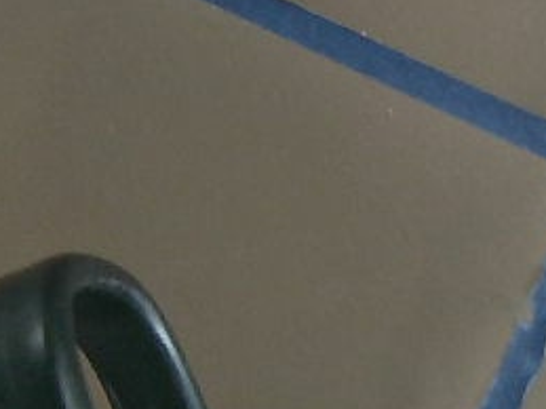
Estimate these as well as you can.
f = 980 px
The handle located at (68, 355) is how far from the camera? About 12.6 cm.
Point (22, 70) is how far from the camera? About 26.2 cm.
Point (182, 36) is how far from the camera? About 25.6 cm.
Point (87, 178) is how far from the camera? About 25.4 cm.
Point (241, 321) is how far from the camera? About 24.2 cm.
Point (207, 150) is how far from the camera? About 25.0 cm.
